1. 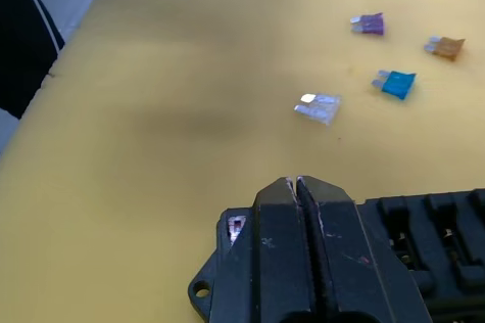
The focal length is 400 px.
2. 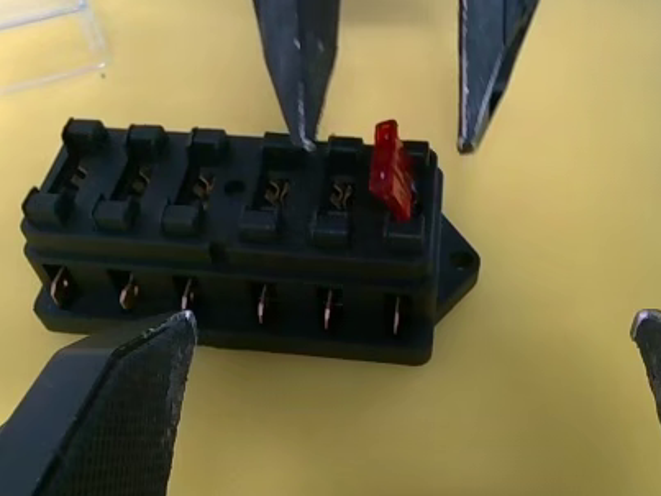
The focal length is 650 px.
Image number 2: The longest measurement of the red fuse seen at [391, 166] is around 2.0 centimetres.
